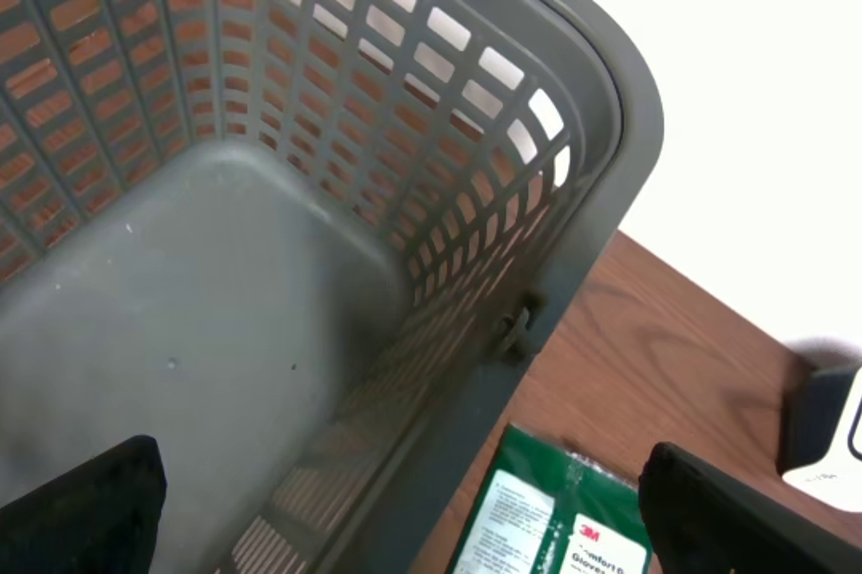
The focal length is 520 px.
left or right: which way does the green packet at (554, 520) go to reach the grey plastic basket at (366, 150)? Left
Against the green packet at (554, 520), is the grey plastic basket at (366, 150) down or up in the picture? Up
